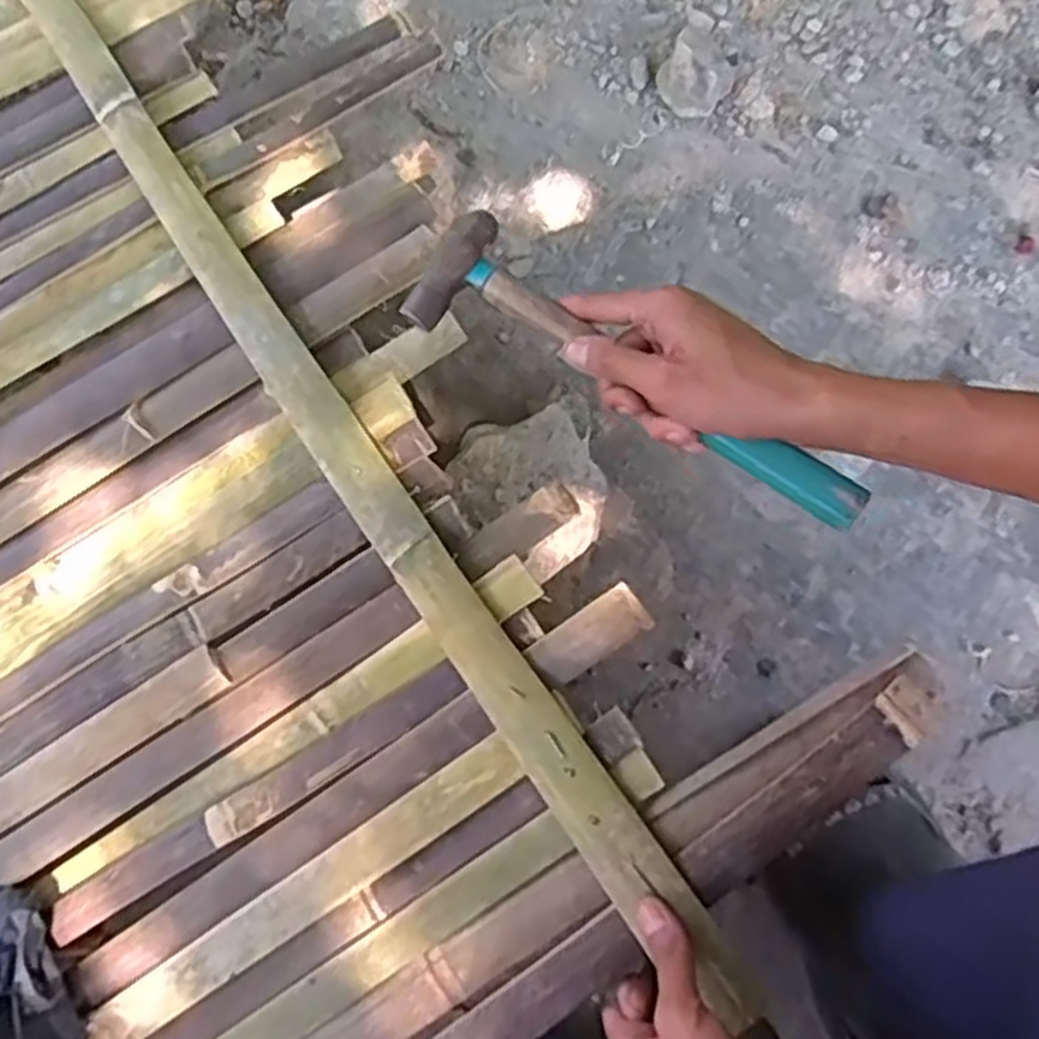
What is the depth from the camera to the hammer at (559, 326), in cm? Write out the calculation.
Opposite edges: (420, 276), (871, 496)
Actual span parallel to the image plane ≈ 28.7 cm
Span in the image = √((871 − 420)² + (496 − 276)²) = 502 px
Focal length ≈ 880 px
Distance = focal length × actual span ÷ span in the image = 880 × 28.7 ÷ 502 = 50.3 cm
